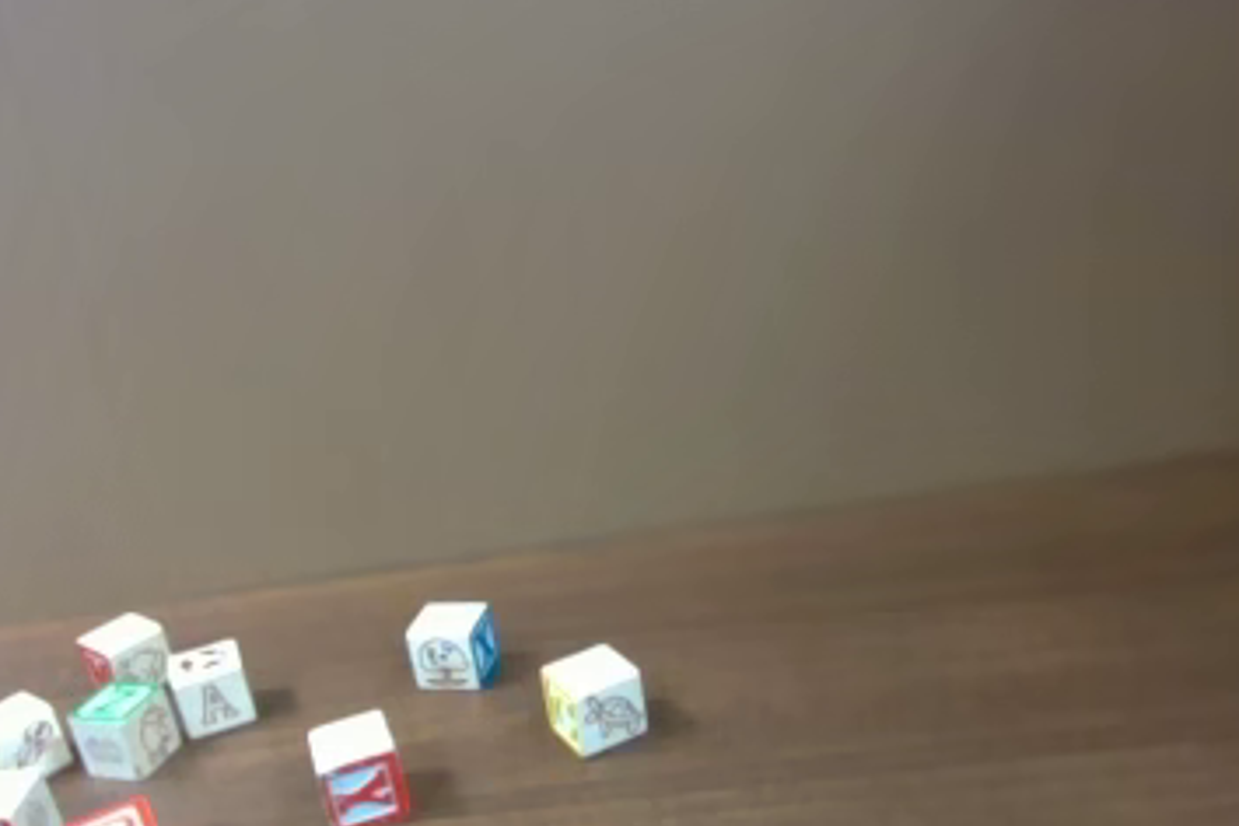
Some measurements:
the pale cube @ (x=593, y=691) observed depth - 17.7 in.
the pale cube @ (x=593, y=691) aperture needed - 1.5 in.
